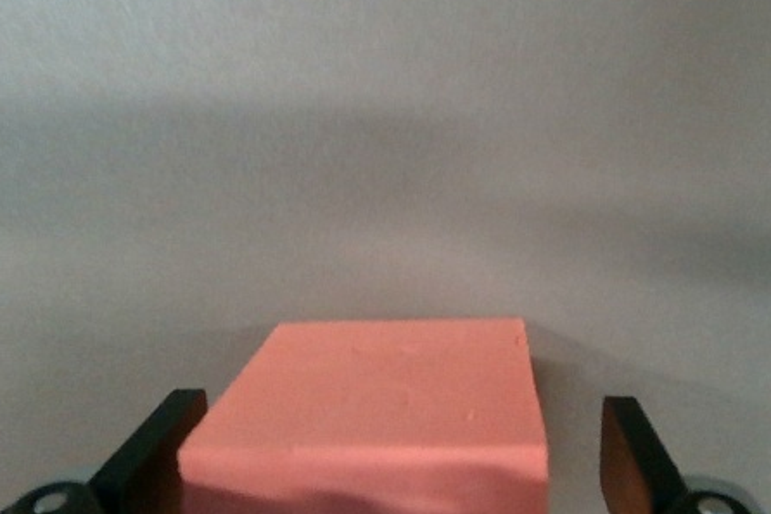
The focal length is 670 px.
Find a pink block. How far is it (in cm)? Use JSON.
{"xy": [370, 452], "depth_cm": 10.7}
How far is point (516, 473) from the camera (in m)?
0.106
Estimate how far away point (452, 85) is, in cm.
15.4
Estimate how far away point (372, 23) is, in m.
0.153
